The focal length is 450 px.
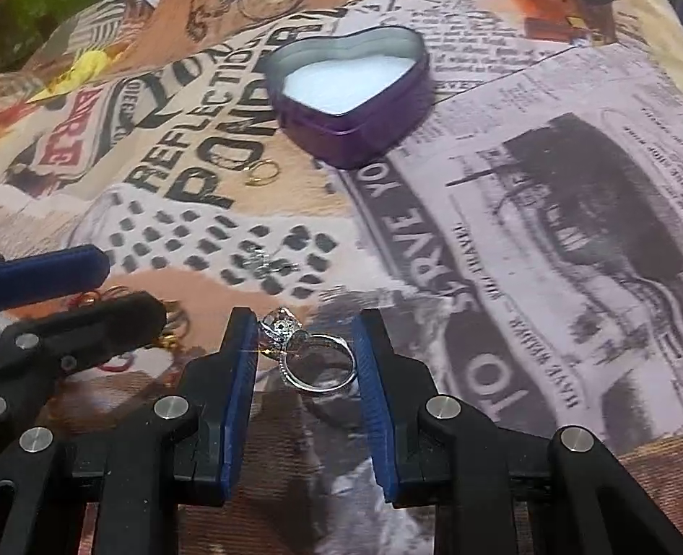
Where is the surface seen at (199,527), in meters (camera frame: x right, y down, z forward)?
(-0.036, 0.070, 0.104)

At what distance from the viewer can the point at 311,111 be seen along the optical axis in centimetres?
21.2

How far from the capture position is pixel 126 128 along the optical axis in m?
0.322

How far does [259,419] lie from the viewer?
13.1 centimetres

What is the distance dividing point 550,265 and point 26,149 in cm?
40.2

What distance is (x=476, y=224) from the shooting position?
0.189m

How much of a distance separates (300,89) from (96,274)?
0.158m

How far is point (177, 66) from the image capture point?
0.351 meters

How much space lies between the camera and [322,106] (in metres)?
0.225

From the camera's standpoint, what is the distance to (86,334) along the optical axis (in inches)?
4.36

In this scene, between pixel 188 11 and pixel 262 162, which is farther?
pixel 188 11

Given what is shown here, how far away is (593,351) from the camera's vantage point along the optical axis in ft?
0.456

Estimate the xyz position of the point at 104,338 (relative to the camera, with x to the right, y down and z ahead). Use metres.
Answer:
(-0.067, 0.019, 0.114)

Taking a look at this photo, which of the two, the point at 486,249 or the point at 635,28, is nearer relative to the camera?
the point at 486,249

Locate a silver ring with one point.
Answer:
[314,354]

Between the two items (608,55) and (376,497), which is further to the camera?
(608,55)

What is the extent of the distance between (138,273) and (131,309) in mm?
75

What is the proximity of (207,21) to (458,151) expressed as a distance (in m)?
0.488
